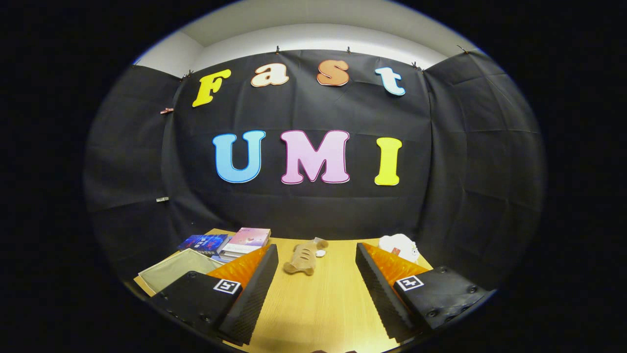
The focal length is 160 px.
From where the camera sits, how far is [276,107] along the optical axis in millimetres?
766

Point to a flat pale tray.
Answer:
(177, 269)

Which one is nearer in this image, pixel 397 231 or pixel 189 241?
pixel 189 241

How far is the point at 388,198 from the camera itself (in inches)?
33.87

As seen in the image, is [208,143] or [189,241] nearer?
[189,241]

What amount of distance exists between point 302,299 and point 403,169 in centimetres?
87.9

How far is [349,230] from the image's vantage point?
2.888ft

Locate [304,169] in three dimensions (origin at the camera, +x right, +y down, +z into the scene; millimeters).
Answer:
(-68, -80, 824)

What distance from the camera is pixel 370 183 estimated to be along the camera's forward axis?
0.84 meters

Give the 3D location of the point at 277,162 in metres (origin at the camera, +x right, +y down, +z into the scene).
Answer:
(-0.209, -0.124, 0.815)

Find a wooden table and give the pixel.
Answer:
(318, 304)

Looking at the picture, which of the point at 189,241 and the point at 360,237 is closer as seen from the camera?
the point at 189,241

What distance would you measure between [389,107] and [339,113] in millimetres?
316

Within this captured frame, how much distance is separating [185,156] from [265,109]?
0.65m

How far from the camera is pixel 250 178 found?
0.82 metres

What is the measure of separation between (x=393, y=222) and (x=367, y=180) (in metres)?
0.36

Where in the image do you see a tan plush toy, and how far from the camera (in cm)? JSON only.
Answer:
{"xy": [302, 257], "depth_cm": 53.6}

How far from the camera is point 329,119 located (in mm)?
787

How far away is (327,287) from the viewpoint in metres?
0.43

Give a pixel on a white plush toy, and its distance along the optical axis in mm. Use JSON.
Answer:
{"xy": [399, 245], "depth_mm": 478}

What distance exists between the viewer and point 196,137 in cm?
77.1
